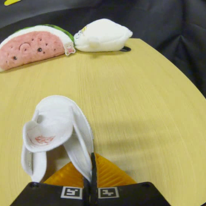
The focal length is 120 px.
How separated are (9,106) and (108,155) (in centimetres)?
24.9

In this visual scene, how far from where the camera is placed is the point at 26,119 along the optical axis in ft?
0.671

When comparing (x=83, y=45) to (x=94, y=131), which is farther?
(x=83, y=45)

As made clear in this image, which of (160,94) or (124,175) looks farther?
(160,94)

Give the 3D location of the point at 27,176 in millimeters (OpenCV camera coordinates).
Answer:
(-112, 132, 124)

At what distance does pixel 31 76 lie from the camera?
31.3cm

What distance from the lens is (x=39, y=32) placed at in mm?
284

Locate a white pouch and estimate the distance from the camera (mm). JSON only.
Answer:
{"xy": [102, 35], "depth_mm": 322}

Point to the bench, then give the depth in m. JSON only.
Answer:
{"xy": [150, 115], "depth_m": 0.227}

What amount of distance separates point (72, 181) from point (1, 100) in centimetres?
29.9

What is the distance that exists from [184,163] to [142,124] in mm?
124

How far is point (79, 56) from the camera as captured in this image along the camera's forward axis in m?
0.399

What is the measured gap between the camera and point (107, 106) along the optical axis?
0.240 meters

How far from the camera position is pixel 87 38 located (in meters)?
0.333

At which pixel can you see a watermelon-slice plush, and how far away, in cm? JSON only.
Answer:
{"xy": [33, 47], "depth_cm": 30.5}

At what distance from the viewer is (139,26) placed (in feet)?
1.855

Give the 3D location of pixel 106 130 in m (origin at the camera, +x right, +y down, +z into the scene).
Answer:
(0.007, 0.053, 0.201)

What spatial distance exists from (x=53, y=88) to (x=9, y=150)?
19.3cm

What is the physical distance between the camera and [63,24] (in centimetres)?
49.3

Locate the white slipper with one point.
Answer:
[55,134]

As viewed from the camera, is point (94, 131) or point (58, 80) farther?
point (58, 80)
